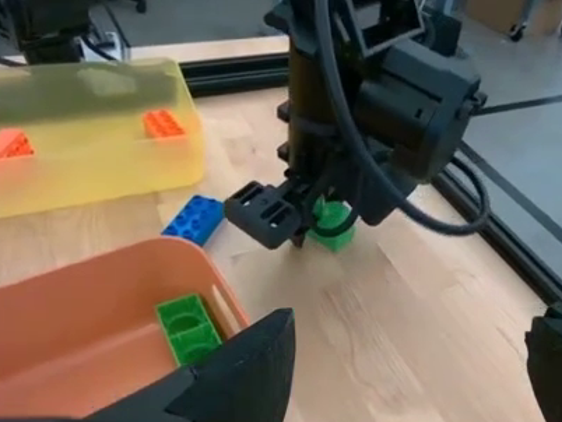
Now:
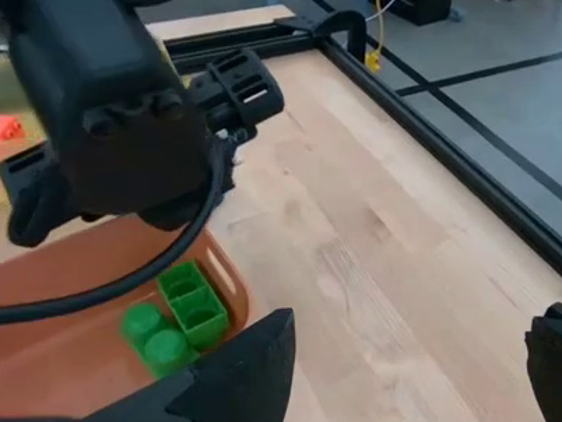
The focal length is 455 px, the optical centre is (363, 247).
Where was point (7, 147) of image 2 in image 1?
[12, 162]
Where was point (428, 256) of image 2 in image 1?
[436, 302]
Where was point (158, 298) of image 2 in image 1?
[158, 333]
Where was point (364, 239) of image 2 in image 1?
[371, 280]
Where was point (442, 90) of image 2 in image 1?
hidden
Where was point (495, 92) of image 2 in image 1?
[497, 130]
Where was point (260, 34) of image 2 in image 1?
[277, 62]
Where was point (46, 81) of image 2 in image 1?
moved
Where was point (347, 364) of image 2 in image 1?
[349, 413]
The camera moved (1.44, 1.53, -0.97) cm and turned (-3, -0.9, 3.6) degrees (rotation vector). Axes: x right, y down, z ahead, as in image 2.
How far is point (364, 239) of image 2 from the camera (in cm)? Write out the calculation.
In image 1: (371, 280)
Lens distortion: small
Without the rotation = (371, 280) rotated by (3, 0.9, -3.6) degrees = (379, 255)
Shift in y = 255 - 239 = 16 px
Pixels from centre = 255 - 247 = 8 px
Depth = (focal length * move down - pixels from centre * move ahead) / shift = (455 * 1.53 - 8 * (-0.97)) / 16 = (696.15 - (-7.76)) / 16 = 703.91 / 16 = 44.0 cm
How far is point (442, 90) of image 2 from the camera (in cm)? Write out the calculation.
In image 1: hidden, so can't triangulate
Depth by eye ≈ 233.9 cm
